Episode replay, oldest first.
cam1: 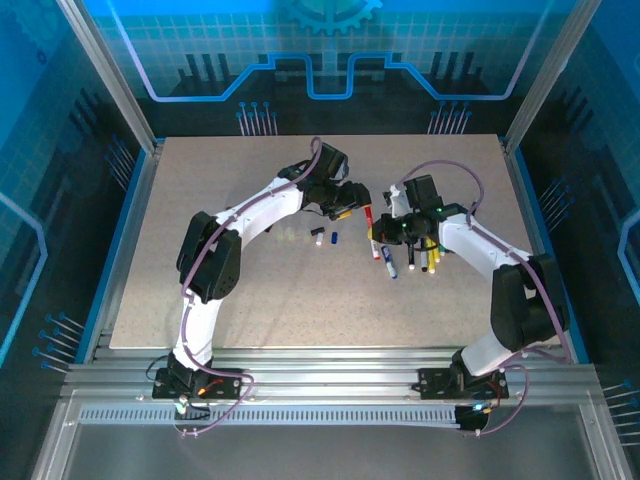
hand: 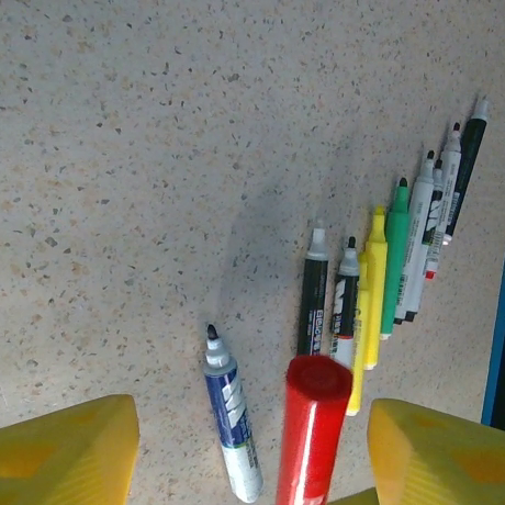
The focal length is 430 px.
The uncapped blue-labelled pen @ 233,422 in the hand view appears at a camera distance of 0.235 meters.
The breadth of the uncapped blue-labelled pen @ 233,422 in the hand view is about 0.018 meters.
